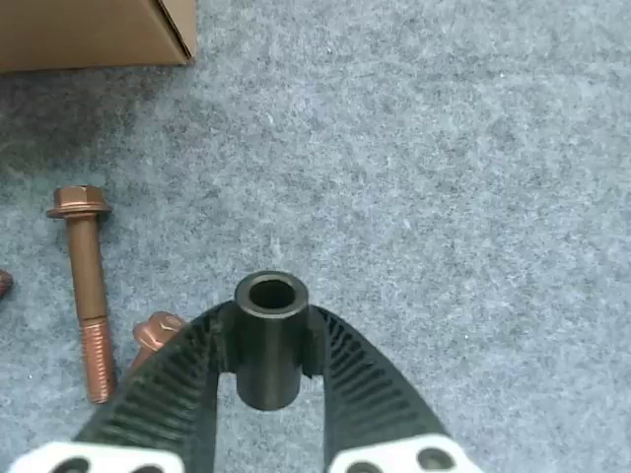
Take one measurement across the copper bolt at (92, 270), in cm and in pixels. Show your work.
Physical size ≈ 6.1 cm
Edge pixels: (73, 186), (113, 360)
Size in pixels = √((113 - 73)² + (360 - 186)²) = 179 px
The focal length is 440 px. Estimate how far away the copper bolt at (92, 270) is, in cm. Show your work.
Distance = focal length · physical size / size in pixels = 440 · 6.1 / 179 = 15.0 cm
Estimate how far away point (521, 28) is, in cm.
16.4
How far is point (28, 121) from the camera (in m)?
0.16
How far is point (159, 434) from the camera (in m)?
0.08
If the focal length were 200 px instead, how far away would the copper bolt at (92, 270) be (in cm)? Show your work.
Distance = focal length · physical size / size in pixels = 200 · 6.1 / 179 = 6.8 cm
